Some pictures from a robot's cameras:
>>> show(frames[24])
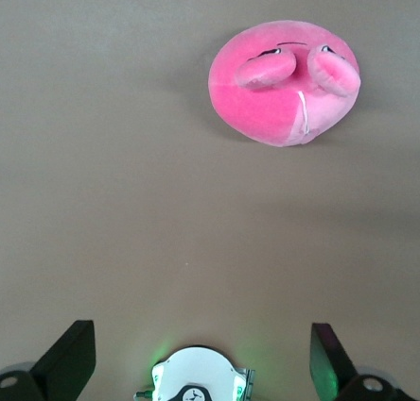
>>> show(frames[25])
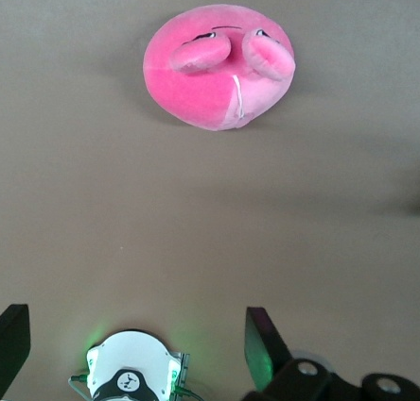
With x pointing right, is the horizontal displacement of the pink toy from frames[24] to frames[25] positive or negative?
Negative
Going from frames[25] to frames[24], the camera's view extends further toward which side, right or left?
Left
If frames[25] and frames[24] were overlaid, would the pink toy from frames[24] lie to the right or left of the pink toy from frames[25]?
Right
